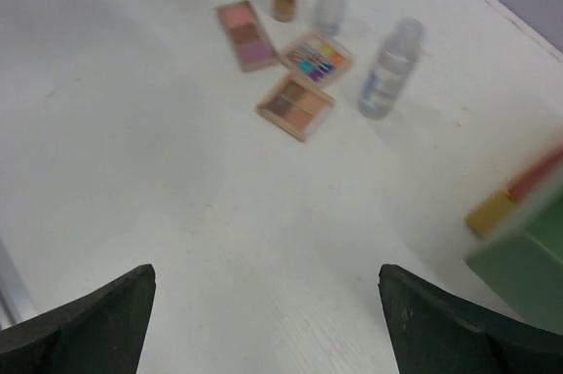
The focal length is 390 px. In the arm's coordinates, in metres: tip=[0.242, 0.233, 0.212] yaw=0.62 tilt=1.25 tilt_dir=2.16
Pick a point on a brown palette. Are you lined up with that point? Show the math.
Brown palette: at (255, 52)
Going straight down, the gripper lands at: (250, 335)
Offset right in the picture ≈ 0.004 m
Offset up in the picture ≈ 0.333 m
Picture right, in the arm's axes = (cos(yaw), sin(yaw)) = (cos(0.62), sin(0.62)) = (0.814, 0.581)
Picture up, in the arm's axes = (-sin(yaw), cos(yaw)) = (-0.581, 0.814)
Move = offset right × picture right + offset up × picture up = 0.004 × (0.814, 0.581) + 0.333 × (-0.581, 0.814) = (-0.190, 0.273) m
Target = tip + move = (0.242, 0.233) + (-0.190, 0.273) = (0.052, 0.506) m
Distance to move = √((-0.190)² + 0.273²) = 0.333 m
Lined up (within 0.02 m)? 0.333 ≥ 0.02, so no
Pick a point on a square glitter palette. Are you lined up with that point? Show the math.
Square glitter palette: at (296, 106)
Going straight down, the gripper lands at: (250, 335)
Offset right in the picture ≈ 0.052 m
Offset up in the picture ≈ 0.254 m
Picture right, in the arm's axes = (cos(yaw), sin(yaw)) = (cos(0.62), sin(0.62)) = (0.814, 0.581)
Picture up, in the arm's axes = (-sin(yaw), cos(yaw)) = (-0.581, 0.814)
Move = offset right × picture right + offset up × picture up = 0.052 × (0.814, 0.581) + 0.254 × (-0.581, 0.814) = (-0.105, 0.237) m
Target = tip + move = (0.242, 0.233) + (-0.105, 0.237) = (0.137, 0.470) m
Distance to move = √((-0.105)² + 0.237²) = 0.259 m
Lined up (within 0.02 m)? 0.259 ≥ 0.02, so no
